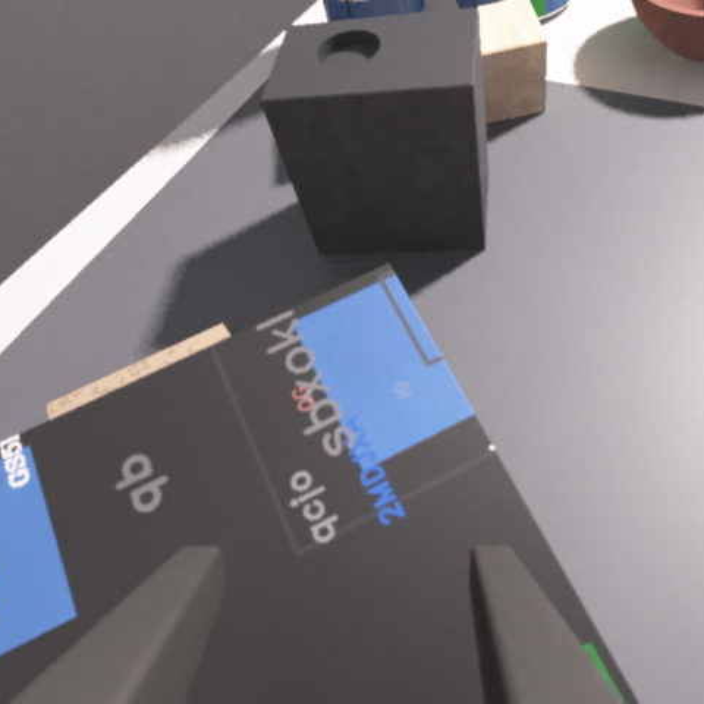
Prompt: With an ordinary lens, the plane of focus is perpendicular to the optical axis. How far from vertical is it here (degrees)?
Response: 53°

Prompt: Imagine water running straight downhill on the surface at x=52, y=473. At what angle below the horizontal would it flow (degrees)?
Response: 14°

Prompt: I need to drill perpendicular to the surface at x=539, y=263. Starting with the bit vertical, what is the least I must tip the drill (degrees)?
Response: 0°

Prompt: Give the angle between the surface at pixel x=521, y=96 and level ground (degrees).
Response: 90°

